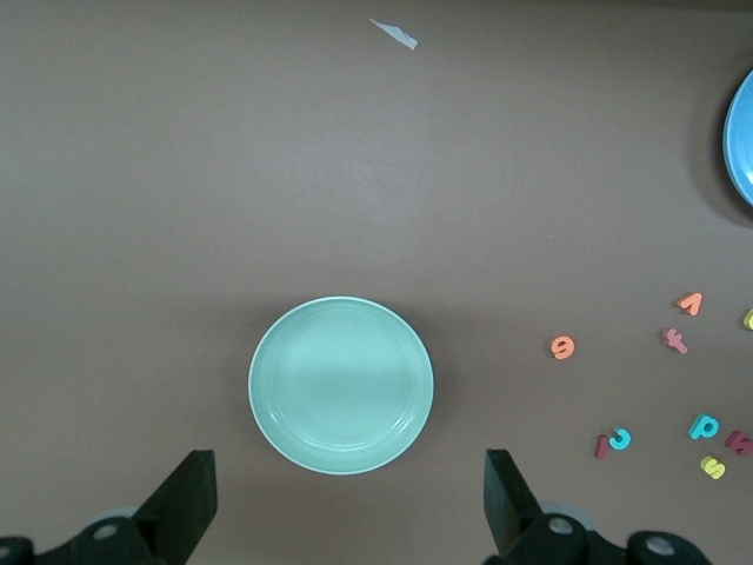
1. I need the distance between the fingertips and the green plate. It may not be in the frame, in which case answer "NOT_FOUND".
13.9 inches
